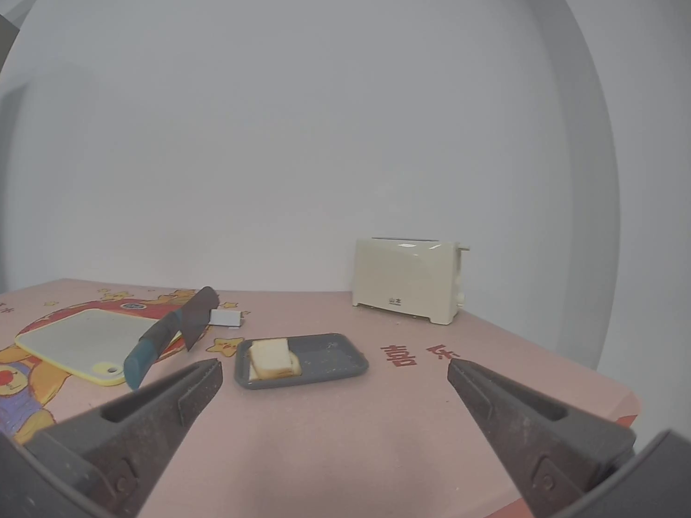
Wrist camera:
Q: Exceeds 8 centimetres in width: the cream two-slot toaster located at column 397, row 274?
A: Yes.
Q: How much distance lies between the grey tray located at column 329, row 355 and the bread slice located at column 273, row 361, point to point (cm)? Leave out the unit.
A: 8.5
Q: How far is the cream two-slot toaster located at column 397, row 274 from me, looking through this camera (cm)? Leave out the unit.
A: 48.0
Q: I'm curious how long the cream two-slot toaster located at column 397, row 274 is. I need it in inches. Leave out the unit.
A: 8.9
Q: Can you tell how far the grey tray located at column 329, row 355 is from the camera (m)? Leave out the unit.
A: 0.313
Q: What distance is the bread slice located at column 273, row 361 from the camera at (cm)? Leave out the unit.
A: 25.9
